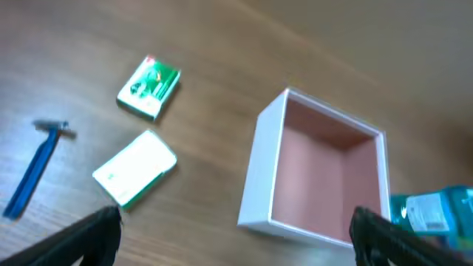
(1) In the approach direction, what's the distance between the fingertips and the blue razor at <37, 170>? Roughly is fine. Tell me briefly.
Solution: The approach depth from the fingertips to the blue razor at <37, 170> is about 15 centimetres.
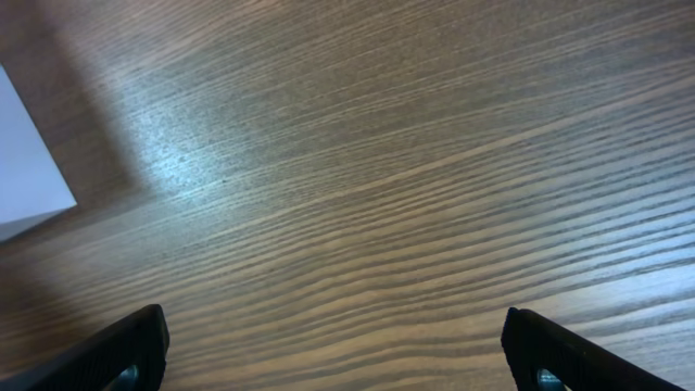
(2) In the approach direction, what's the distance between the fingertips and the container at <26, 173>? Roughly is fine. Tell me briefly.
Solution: The approach depth from the fingertips to the container at <26, 173> is about 15 centimetres.
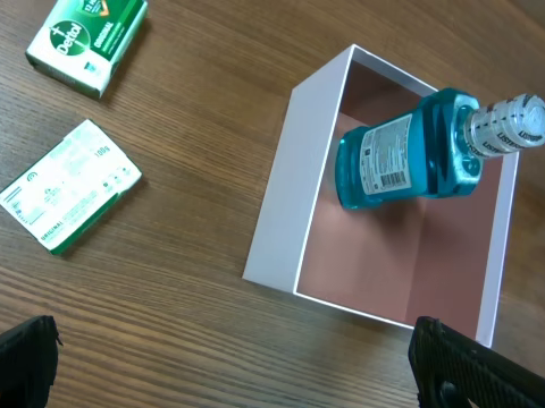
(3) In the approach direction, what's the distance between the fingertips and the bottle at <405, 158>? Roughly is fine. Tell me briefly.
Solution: The approach depth from the fingertips to the bottle at <405, 158> is about 19 centimetres.
